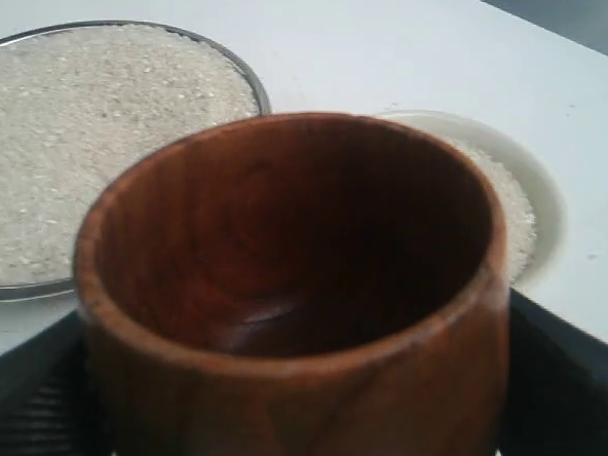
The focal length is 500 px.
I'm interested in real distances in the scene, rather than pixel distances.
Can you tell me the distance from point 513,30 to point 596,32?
0.266 metres

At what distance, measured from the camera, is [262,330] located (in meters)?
0.127

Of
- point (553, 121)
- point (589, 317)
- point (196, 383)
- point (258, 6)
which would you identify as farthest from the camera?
point (258, 6)

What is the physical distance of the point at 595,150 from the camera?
35.3 centimetres

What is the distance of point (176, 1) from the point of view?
1.505 feet

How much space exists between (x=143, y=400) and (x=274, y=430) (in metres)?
0.019

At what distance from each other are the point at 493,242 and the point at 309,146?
0.049 metres

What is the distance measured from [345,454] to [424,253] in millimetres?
57

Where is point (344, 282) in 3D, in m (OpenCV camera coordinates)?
(0.010, 0.014, 0.129)

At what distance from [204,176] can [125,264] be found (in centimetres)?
2.6

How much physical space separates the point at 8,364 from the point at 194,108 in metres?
0.265

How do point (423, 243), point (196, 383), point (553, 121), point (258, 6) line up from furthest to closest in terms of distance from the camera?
1. point (258, 6)
2. point (553, 121)
3. point (423, 243)
4. point (196, 383)

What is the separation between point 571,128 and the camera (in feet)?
1.198

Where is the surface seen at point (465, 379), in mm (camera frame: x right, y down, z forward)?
(23, 21, 73)

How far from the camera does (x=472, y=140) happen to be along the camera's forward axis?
0.284 m

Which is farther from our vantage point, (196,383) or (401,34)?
(401,34)

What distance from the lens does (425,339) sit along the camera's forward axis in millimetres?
65

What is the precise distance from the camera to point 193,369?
0.061 m

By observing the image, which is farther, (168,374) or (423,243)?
(423,243)

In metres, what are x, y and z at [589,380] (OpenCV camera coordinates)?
(0.040, 0.021, 0.074)

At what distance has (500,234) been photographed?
3.17 inches

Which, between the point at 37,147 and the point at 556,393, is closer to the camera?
the point at 556,393

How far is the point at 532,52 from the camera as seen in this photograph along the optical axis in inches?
16.60
